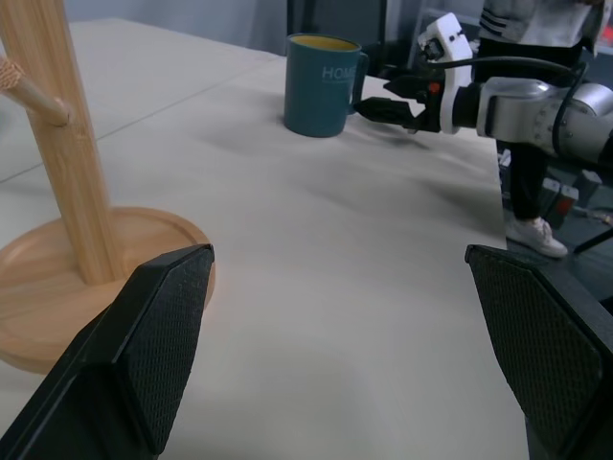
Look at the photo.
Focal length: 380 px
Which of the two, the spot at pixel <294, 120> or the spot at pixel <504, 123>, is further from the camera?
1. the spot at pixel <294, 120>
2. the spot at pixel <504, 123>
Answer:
1. the spot at pixel <294, 120>
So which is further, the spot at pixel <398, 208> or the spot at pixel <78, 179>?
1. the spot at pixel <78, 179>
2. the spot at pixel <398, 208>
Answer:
2. the spot at pixel <398, 208>
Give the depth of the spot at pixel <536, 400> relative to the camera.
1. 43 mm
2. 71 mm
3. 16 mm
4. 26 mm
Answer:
2. 71 mm
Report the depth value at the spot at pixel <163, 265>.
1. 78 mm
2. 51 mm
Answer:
1. 78 mm
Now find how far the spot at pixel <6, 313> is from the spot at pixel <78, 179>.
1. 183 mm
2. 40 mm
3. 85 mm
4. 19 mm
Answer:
3. 85 mm
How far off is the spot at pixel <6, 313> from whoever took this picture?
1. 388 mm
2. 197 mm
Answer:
2. 197 mm
